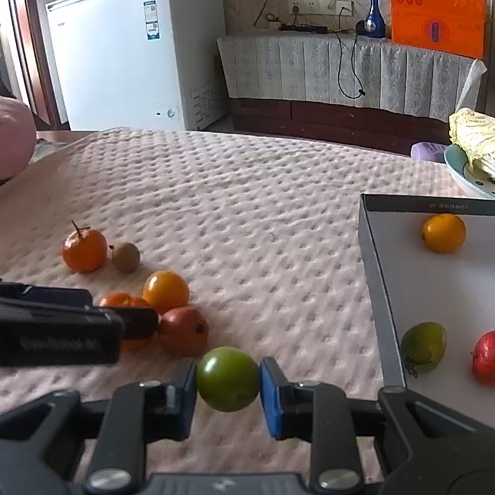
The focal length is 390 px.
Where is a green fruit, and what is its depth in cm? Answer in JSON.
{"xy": [227, 378], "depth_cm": 12.9}
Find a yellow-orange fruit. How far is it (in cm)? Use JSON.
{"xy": [444, 233], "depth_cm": 27.9}
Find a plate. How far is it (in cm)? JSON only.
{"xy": [462, 174], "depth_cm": 34.8}
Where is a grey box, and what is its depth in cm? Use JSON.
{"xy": [378, 284], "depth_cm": 22.9}
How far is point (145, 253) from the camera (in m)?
0.335
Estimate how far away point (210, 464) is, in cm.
18.2
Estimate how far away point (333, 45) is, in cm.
142.9
